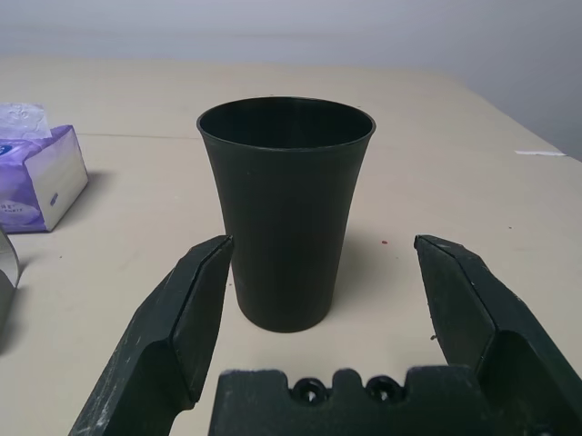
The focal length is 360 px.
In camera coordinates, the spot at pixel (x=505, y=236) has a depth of 299 mm.
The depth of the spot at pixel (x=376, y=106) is 642 mm.
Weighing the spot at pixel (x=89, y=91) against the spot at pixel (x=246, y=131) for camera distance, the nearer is the spot at pixel (x=246, y=131).
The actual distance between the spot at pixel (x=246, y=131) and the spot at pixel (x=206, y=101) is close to 490 mm.
